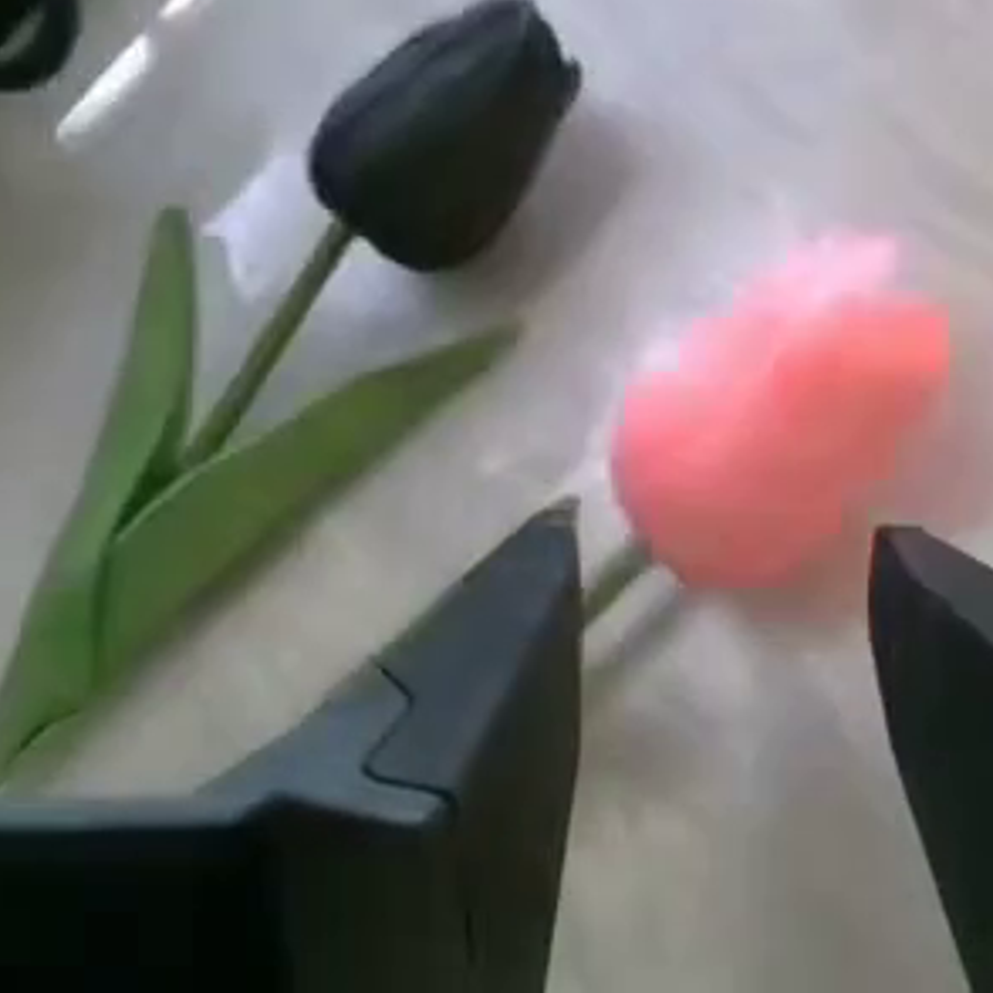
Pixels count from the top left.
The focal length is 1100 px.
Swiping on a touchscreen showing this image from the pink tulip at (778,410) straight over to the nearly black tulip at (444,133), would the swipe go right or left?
Left.
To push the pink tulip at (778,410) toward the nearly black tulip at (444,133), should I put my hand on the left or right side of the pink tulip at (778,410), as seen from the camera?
Right.
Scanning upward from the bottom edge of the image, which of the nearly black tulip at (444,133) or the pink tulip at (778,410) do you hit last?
The nearly black tulip.
